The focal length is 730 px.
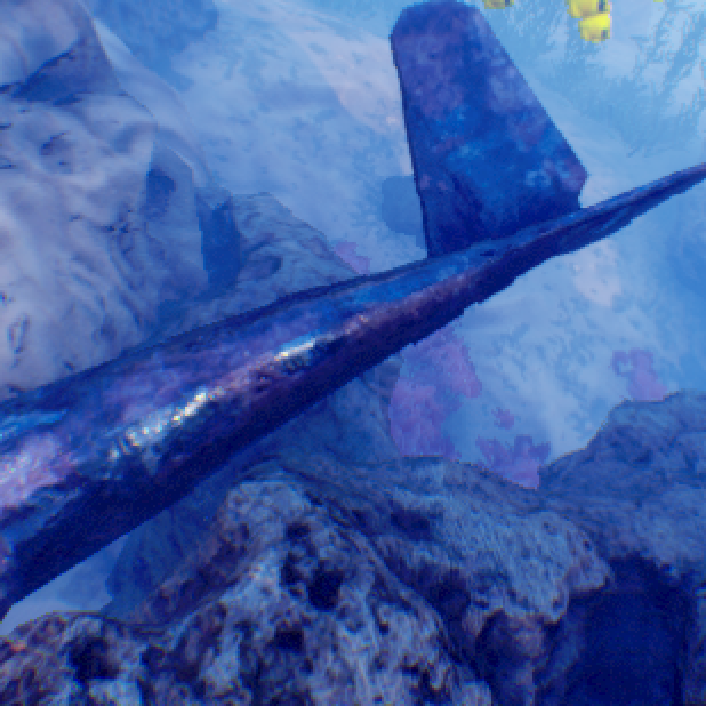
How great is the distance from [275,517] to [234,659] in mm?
791

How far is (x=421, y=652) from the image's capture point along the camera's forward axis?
390cm

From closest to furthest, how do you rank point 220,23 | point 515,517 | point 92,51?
point 515,517
point 92,51
point 220,23

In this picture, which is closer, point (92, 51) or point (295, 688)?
point (295, 688)

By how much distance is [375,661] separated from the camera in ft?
12.5

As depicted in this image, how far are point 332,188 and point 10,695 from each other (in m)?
10.7

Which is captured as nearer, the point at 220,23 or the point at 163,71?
the point at 163,71

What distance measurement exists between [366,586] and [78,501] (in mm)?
1883

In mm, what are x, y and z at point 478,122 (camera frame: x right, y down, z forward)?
(1129, -2078, 6208)

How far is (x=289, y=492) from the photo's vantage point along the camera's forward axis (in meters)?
4.41

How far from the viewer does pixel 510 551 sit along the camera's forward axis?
187 inches

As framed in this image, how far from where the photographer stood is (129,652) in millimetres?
3743

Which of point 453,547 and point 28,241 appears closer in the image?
point 453,547

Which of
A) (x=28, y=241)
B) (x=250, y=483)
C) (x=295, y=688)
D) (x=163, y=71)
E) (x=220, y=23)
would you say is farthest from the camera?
(x=220, y=23)

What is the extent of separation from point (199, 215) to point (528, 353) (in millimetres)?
6768

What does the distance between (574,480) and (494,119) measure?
3.40 meters

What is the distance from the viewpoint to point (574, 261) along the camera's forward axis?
15.1 m

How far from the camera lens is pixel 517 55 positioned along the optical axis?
20398mm

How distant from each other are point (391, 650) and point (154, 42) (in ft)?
37.9

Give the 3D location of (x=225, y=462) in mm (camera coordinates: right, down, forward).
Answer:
(-923, 758, 6068)

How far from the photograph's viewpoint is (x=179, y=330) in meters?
7.12

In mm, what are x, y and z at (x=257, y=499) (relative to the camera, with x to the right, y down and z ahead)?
(-490, 750, 4409)

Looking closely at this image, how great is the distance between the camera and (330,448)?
6.47m
